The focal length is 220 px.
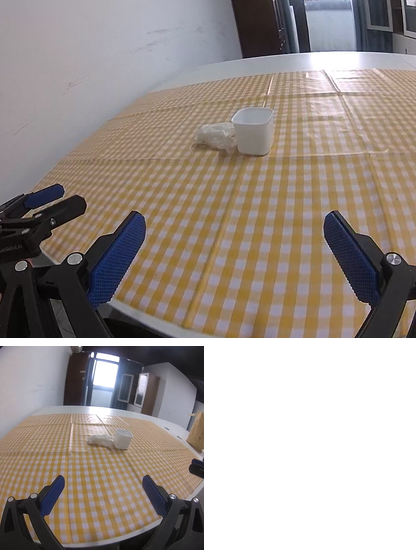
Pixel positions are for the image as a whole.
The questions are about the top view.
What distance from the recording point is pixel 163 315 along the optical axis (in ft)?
0.60

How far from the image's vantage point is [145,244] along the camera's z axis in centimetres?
26.7

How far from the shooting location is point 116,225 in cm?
30.8

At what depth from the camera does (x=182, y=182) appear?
13.71 inches

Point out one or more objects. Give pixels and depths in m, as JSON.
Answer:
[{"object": "white cup", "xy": [253, 130], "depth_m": 0.326}]

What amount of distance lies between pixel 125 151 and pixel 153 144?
77mm

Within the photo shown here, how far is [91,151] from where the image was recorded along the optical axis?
0.59m

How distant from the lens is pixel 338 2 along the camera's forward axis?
7.197ft

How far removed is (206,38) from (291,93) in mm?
1301

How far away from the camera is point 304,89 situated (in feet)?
1.74

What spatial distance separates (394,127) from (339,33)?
337.7cm

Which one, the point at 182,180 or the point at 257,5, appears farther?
the point at 257,5

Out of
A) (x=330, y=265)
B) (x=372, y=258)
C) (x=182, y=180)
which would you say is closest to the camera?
(x=372, y=258)

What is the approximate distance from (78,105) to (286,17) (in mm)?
3006

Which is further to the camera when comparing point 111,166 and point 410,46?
point 410,46

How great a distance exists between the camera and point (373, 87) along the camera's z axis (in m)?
0.45

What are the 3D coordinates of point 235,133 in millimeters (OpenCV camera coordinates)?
(44, -57, 351)

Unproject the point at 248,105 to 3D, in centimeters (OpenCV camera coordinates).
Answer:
(9.9, -15.7, 52.8)
